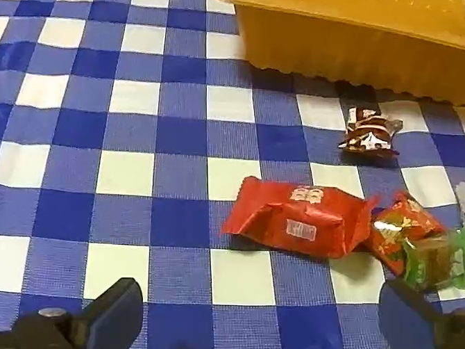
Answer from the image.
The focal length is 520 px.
The longest measurement of the small dark red packet at pixel (x=320, y=221) is around 6.3 cm.
The photo places the small dark red packet at pixel (x=320, y=221) at a depth of 22.0 cm.
In camera coordinates, the green-edged snack at pixel (x=440, y=259) has a depth of 23.1 cm.
The span of the small dark red packet at pixel (x=320, y=221) from edge to edge is 3.0 cm.
